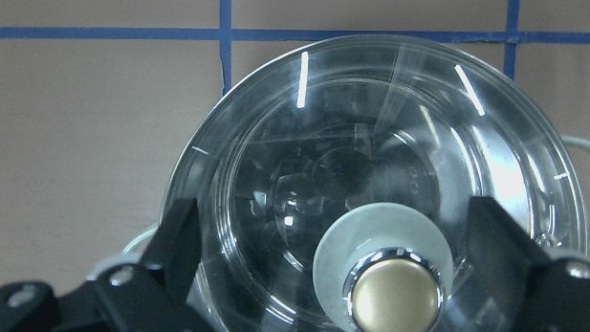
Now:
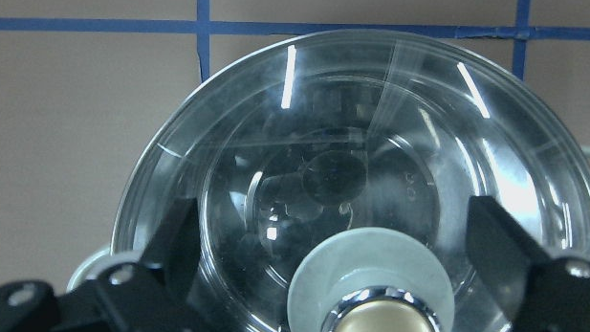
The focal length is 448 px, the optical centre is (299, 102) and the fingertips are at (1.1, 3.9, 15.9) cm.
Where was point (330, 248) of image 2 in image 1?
[348, 220]
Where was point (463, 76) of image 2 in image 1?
[459, 75]
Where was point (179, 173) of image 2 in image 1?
[211, 169]
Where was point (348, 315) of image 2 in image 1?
[364, 274]
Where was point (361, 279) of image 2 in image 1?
[375, 243]
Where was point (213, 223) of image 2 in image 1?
[238, 213]
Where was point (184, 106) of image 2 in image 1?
[214, 109]
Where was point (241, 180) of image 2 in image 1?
[262, 173]
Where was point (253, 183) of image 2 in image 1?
[273, 176]
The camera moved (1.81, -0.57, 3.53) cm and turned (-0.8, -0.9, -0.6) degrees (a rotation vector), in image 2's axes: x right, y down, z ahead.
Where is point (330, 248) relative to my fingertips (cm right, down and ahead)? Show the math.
In image 1: (348, 220)
Lens distortion: small
Corrected for the turn = (348, 220) rotated by (0.8, 0.9, 0.6) degrees = (354, 214)
Parallax in y = 214 - 248 = -34 px
Pixels from centre = 214 - 102 = 112 px
Depth = (focal length · move down - pixels from centre · move ahead) / parallax = (448 · (-0.57) - 112 · 3.53) / (-34) = (-255.36 - 395.36) / (-34) = -650.72 / (-34) = 19.1 cm
Right of the camera = (x - centre x) · depth / focal length = (330 - 299) · 19.1 / 448 = 1.3 cm
Down from the camera = (y - centre y) · depth / focal length = (248 - 102) · 19.1 / 448 = 6.2 cm
From the fingertips = (right, down, depth) - fingertips = (1.3, 6.2, 19.1) - (1.1, 3.9, 15.9) = (0.2, 2.3, 3.2) cm
Between the fingers? no
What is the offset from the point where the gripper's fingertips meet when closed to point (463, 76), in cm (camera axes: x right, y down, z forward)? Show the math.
In image 1: (459, 75)
Lens distortion: small
Corrected for the turn = (459, 75) rotated by (0.8, 0.9, 0.6) degrees = (467, 70)
Parallax in y = 70 - 76 = -6 px, too small to triangulate
Depth by eye ≈ 22.1 cm
Right of the camera = (x - centre x) · depth / focal length = (463 - 299) · 22.1 / 448 = 8.1 cm
Down from the camera = (y - centre y) · depth / focal length = (76 - 102) · 22.1 / 448 = -1.3 cm
From the fingertips = (right, down, depth) - fingertips = (8.1, -1.3, 22.1) - (1.1, 3.9, 15.9) = (7.0, -5.2, 6.2) cm
Between the fingers? no
